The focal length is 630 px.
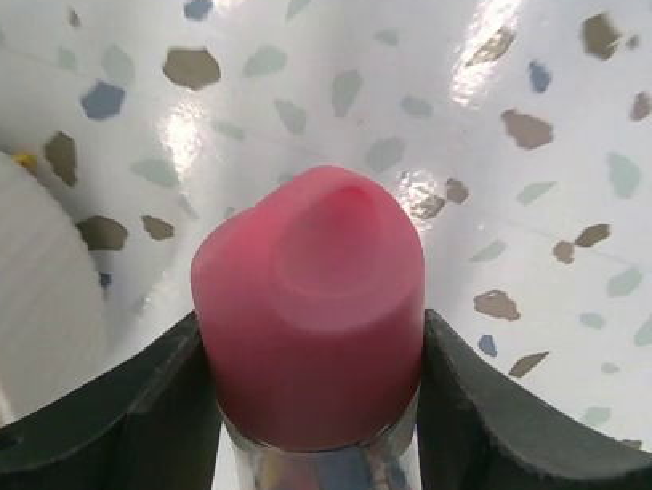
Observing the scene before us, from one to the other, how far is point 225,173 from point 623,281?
0.162 m

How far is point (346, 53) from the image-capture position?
0.685ft

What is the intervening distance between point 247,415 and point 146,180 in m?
0.135

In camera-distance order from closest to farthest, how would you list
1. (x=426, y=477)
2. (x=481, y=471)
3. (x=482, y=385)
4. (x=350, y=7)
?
(x=481, y=471), (x=482, y=385), (x=426, y=477), (x=350, y=7)

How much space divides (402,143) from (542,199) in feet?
0.191

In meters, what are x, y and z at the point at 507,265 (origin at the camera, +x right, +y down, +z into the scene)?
(0.071, 0.008, 0.243)

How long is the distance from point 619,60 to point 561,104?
2.5 centimetres

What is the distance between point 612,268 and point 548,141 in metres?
0.061

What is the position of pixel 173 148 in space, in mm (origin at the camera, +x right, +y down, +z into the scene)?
(-54, -34, 221)

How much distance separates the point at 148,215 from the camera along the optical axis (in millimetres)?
231

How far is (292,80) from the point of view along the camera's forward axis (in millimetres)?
212

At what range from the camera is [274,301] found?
0.326 feet

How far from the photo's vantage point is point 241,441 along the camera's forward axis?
0.398 ft

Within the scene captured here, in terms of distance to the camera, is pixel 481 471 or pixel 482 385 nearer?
pixel 481 471

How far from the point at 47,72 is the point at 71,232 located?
0.181 ft

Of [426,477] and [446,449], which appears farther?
[426,477]

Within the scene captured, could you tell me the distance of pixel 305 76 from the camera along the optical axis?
212 mm

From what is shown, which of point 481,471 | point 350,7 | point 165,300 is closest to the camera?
point 481,471

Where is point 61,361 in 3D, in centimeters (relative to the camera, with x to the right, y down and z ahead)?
(-7.3, 3.2, 17.8)

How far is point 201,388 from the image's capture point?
0.115 metres

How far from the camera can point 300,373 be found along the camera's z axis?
10.3 cm

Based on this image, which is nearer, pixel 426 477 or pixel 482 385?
pixel 482 385

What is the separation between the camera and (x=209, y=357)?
116 mm
